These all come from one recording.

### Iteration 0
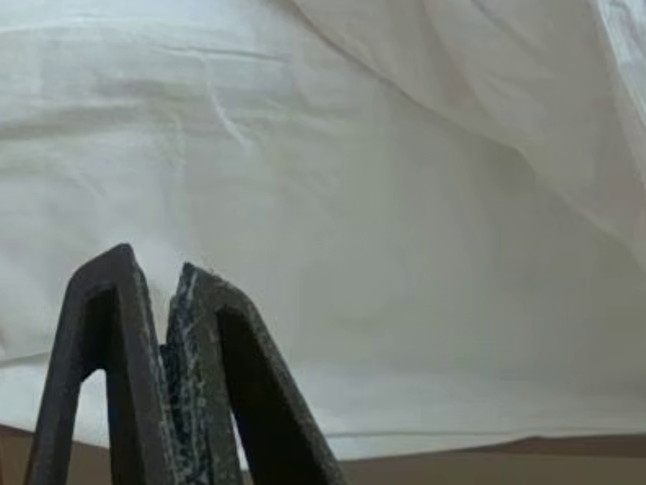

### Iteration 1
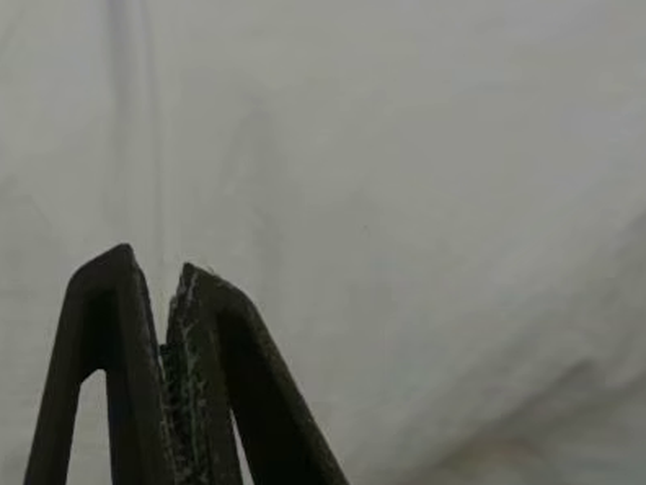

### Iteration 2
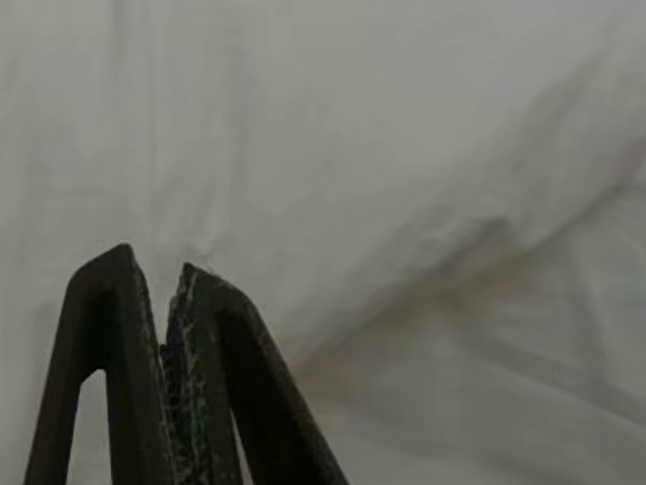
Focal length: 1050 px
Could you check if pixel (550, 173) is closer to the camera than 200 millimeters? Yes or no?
no

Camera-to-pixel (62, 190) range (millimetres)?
389

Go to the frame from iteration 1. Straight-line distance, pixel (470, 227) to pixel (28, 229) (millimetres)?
133

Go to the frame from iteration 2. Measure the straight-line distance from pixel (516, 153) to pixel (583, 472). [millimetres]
174

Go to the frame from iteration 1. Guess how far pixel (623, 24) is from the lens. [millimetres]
370

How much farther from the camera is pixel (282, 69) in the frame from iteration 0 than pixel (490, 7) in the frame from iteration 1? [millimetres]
211

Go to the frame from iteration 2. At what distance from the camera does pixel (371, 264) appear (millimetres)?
416

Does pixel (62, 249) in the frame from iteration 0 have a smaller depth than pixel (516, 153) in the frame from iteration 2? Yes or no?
no

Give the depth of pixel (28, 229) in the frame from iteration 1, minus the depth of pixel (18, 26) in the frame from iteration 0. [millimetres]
-260

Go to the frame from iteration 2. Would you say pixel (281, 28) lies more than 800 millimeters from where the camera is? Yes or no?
no

